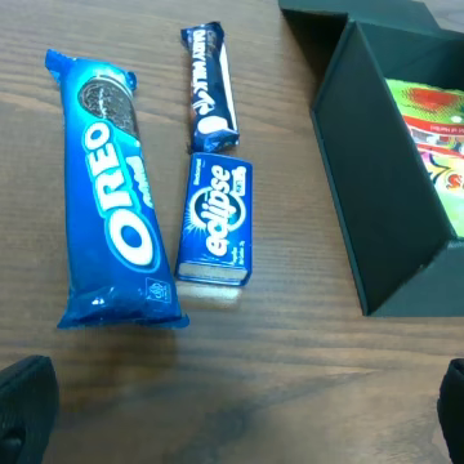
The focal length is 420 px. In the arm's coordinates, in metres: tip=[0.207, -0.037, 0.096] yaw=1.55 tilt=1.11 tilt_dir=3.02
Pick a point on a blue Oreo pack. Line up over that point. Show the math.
Blue Oreo pack: at (123, 290)
Where the gripper would land: (187, 457)
Error right in the picture ≈ -0.037 m
Error up in the picture ≈ 0.057 m
Picture right, in the arm's axes = (cos(yaw), sin(yaw)) = (cos(1.55), sin(1.55)) = (0.021, 1.000)
Picture up, in the arm's axes = (-sin(yaw), cos(yaw)) = (-1.000, 0.021)
Move = error right × picture right + error up × picture up = -0.037 × (0.021, 1.000) + 0.057 × (-1.000, 0.021) = (-0.058, -0.036) m
New position = tip + move = (0.207, -0.037) + (-0.058, -0.036) = (0.149, -0.073) m
Length of the move = √((-0.058)² + (-0.036)²) = 0.068 m
Lined up to begin with (within 0.02 m)? 0.068 ≥ 0.02, so no
